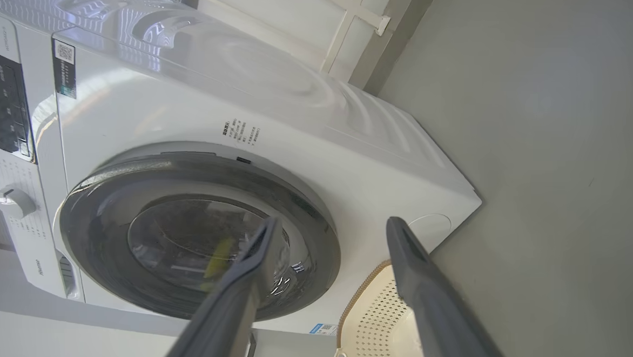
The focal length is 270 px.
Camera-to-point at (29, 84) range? 11.7 in
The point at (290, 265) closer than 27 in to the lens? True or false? true
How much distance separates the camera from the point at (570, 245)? 13.4 in
